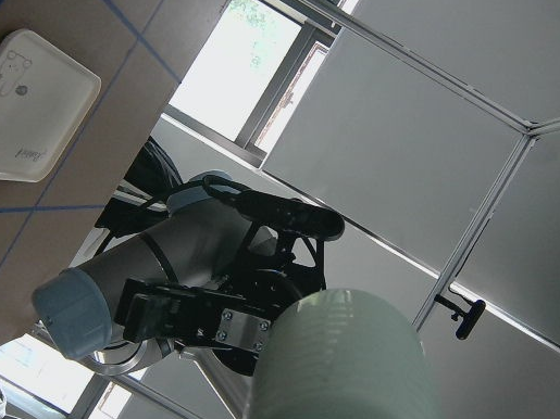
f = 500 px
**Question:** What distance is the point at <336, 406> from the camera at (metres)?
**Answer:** 0.137 m

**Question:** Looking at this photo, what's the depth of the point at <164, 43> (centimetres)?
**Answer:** 113.3 cm

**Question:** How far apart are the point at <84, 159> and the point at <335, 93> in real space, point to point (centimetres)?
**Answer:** 187.9 cm

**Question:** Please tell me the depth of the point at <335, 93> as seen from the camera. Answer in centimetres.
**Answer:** 274.7 cm

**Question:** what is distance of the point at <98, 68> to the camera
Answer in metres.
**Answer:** 0.924 m

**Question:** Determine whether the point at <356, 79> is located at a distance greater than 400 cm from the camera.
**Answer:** No

